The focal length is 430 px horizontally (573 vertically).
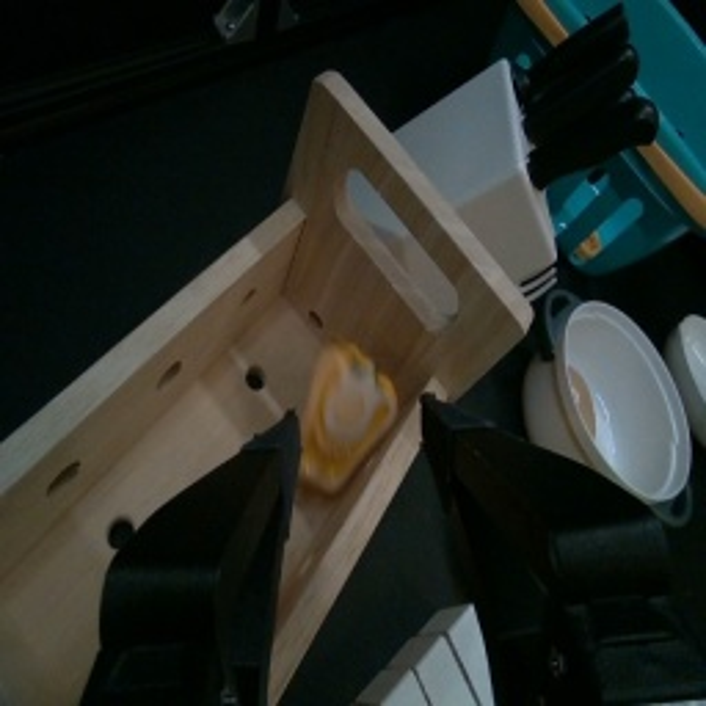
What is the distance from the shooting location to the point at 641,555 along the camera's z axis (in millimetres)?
72

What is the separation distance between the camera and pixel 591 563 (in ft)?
0.234

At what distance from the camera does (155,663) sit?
6.7 cm

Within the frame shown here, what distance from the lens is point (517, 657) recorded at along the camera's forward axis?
99mm

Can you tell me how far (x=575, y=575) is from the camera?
0.071m

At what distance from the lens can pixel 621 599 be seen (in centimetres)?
7.2

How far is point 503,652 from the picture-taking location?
0.100 metres

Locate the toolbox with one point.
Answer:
(166, 415)
